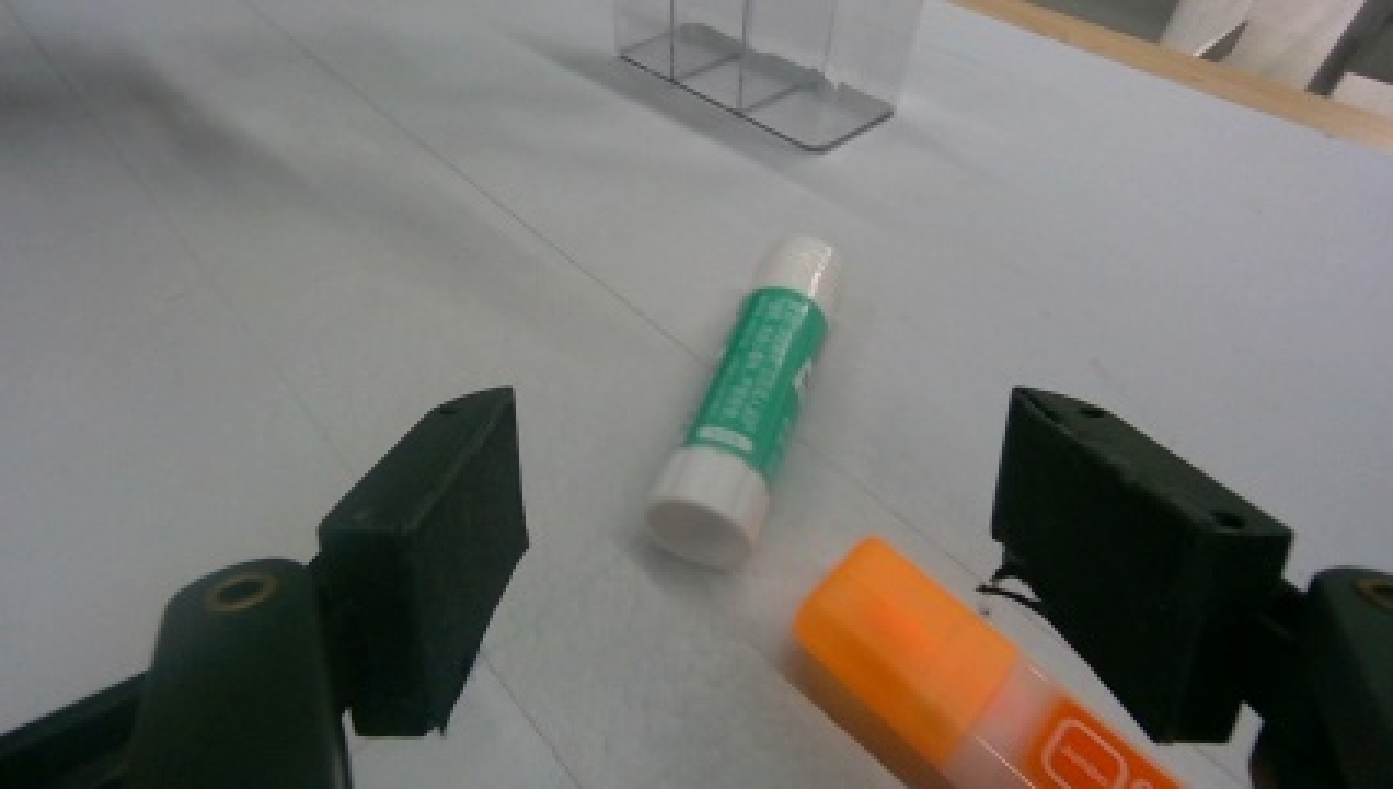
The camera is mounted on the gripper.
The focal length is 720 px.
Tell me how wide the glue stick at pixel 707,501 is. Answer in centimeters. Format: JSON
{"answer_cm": 2.1}
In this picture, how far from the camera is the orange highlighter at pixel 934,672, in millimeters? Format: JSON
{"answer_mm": 130}
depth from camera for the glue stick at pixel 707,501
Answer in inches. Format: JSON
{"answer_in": 5.8}
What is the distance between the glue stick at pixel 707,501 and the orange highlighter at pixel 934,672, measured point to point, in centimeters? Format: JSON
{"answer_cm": 5.3}
